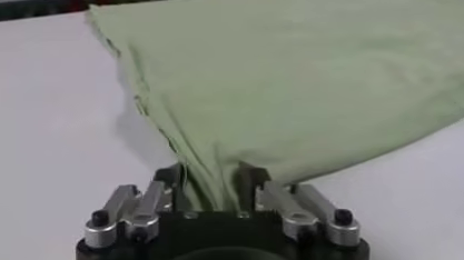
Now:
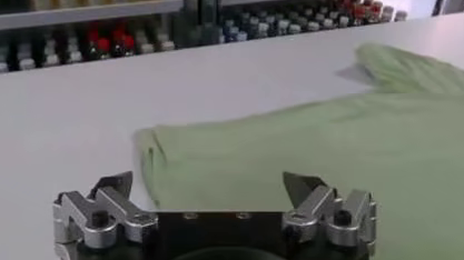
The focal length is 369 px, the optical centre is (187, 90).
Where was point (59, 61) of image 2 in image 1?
hidden
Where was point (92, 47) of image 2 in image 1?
hidden
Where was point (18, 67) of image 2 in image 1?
out of view
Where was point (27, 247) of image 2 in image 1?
out of view
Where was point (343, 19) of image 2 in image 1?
out of view
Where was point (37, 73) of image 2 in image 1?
out of view
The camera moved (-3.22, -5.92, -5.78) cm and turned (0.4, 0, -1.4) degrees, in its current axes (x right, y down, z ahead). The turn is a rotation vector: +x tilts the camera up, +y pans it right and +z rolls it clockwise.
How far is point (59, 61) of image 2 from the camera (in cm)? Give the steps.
In image 1: hidden, so can't triangulate
Depth: about 110.5 cm
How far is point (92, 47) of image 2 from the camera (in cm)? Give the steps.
In image 1: hidden, so can't triangulate
Depth: about 111.9 cm
